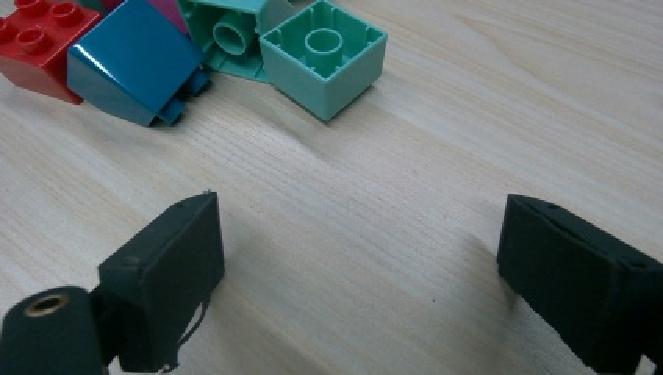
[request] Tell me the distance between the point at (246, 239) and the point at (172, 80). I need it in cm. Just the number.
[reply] 6.3
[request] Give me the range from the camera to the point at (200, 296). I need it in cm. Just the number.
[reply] 7.5
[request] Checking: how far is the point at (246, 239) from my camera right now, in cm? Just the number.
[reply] 10.6
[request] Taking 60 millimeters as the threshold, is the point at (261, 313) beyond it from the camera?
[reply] yes
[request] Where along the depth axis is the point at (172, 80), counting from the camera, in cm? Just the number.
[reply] 12.0
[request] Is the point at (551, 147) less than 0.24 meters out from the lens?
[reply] yes
